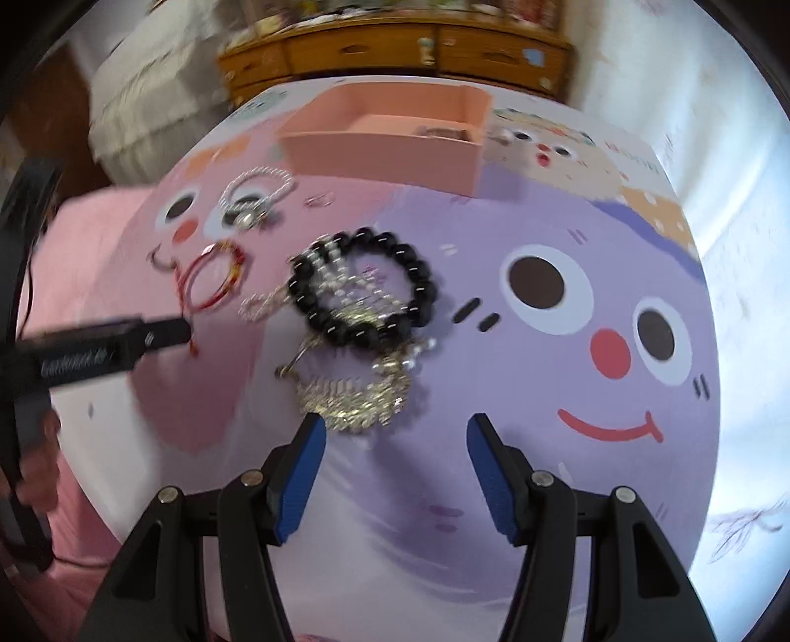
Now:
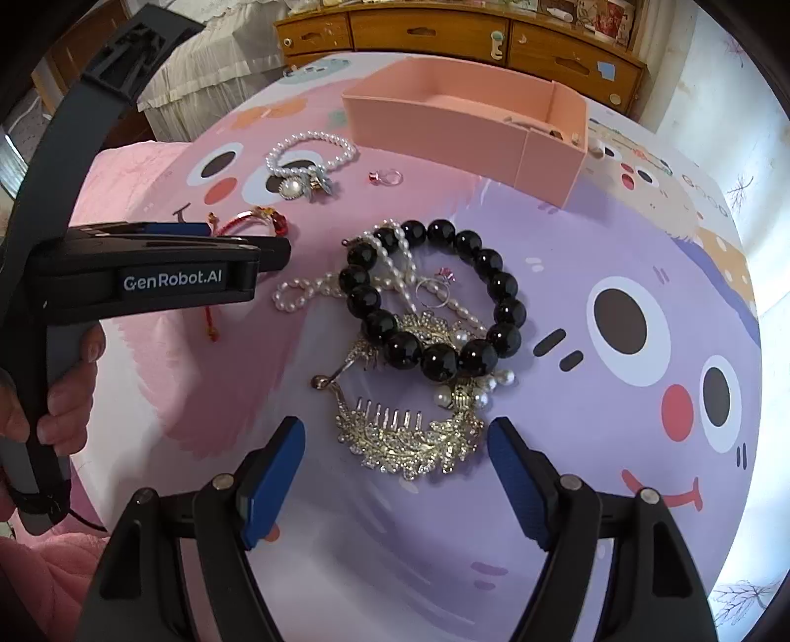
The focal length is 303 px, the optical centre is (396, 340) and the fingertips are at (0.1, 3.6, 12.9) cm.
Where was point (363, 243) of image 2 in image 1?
[302, 258]
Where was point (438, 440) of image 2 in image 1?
[375, 398]
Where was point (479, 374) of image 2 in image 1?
[399, 342]
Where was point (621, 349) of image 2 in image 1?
[539, 306]
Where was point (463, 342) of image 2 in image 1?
[383, 319]
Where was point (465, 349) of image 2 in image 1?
[385, 324]
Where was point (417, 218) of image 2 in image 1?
[345, 229]
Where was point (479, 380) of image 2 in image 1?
[405, 348]
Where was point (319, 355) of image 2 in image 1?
[279, 350]
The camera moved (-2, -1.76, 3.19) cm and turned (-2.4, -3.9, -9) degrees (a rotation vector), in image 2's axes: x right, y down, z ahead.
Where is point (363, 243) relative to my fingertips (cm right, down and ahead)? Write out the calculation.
Same point in image 1: (302, 258)
Lens distortion: too large to triangulate
Depth by eye ≈ 14.7 cm
Right of the camera ≈ -1.6 cm
Down from the camera ≈ -4.9 cm
From the fingertips = (right, down, depth) - fingertips = (-1.6, -4.9, 14.7) - (0.1, 3.6, 12.9) = (-1.7, -8.5, 1.8) cm
Between the fingers? no
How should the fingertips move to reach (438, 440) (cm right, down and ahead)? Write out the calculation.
Same point in image 1: (375, 398)
Lens distortion: small
Corrected for the turn = (375, 398) rotated by (2.4, 3.9, 9) degrees = (388, 382)
Parallax in y = 382 - 440 = -58 px
Pixels from centre = 382 - 340 = 42 px
Depth = (focal length * move down - pixels from centre * move ahead) / parallax = (303 * (-1.76) - 42 * 3.19) / (-58) = (-533.28 - 133.98) / (-58) = -667.26 / (-58) = 11.5 cm
Right of the camera ≈ 1.7 cm
Down from the camera ≈ 4.0 cm
From the fingertips = (right, down, depth) - fingertips = (1.7, 4.0, 11.5) - (0.1, 3.6, 12.9) = (1.6, 0.4, -1.4) cm
Between the fingers? yes
